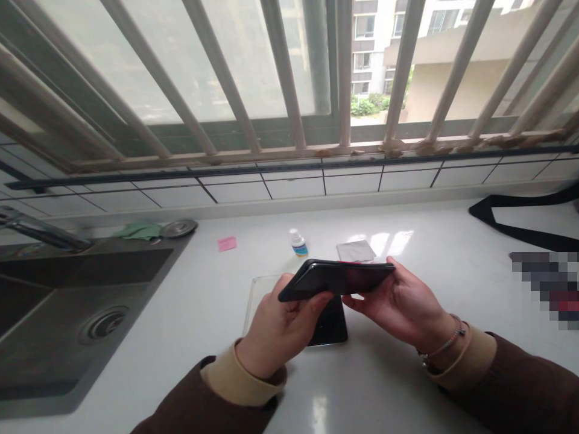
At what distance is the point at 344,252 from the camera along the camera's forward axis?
1.373 ft

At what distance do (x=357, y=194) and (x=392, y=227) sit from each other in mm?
155

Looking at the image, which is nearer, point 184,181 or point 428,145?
point 428,145

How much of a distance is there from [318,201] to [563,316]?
0.576 meters

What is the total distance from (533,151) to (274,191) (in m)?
0.661

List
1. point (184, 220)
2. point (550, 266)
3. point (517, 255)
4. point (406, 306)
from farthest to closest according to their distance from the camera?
point (184, 220), point (517, 255), point (550, 266), point (406, 306)

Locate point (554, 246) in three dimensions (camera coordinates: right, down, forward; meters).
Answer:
(0.557, 0.083, 0.299)

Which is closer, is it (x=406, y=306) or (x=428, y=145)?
(x=406, y=306)

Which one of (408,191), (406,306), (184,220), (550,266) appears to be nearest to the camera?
(406,306)

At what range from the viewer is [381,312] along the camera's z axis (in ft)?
0.830

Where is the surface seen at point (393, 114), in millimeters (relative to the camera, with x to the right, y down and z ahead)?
(206, -275, 353)

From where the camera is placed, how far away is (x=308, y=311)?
22.2 cm

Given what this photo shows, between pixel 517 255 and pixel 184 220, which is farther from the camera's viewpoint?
pixel 184 220

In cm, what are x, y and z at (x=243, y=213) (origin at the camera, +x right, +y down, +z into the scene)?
(-12.2, -1.1, 58.3)

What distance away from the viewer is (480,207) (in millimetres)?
419

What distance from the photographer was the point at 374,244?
1.435ft

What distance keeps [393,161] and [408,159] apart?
3.7 cm

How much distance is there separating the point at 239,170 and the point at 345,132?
26.7cm

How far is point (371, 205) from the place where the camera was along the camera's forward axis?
51.7 centimetres

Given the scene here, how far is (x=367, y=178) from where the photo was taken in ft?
1.566

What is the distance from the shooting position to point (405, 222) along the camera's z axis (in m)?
0.467

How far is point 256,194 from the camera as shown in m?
0.550

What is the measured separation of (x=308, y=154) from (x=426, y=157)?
0.924ft
